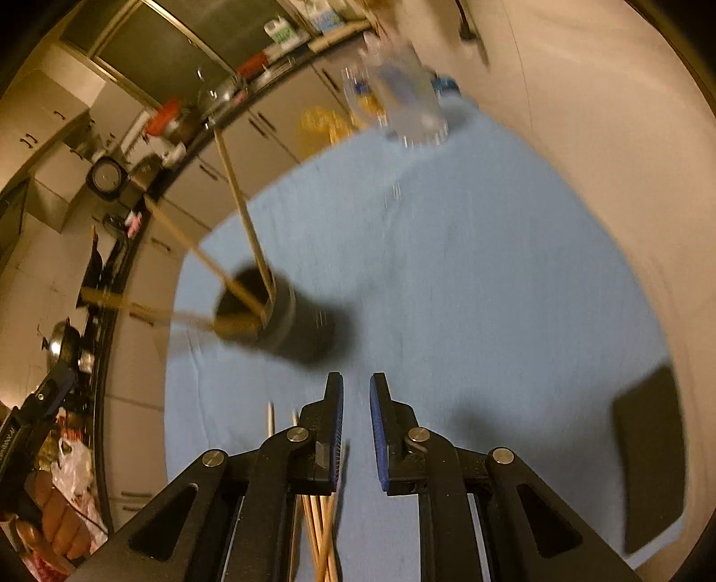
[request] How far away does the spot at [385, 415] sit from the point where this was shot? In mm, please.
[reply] 91 mm
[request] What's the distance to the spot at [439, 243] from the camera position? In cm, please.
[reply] 27.2 cm
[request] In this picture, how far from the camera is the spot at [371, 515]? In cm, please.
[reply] 19.9 cm
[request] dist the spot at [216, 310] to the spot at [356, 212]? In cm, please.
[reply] 21.4 cm
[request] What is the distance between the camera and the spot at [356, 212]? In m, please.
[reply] 0.346 m
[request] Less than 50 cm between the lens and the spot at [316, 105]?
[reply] no
